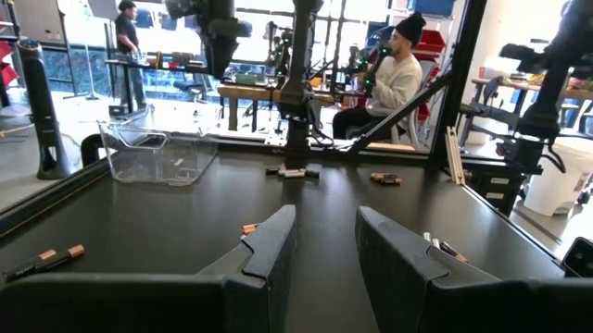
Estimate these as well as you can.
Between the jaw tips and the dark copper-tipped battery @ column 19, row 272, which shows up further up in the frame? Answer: the jaw tips
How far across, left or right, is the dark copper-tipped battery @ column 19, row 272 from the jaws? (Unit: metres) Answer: left 0.314 m
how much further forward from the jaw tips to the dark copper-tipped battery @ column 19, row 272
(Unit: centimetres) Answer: around 16.7 cm
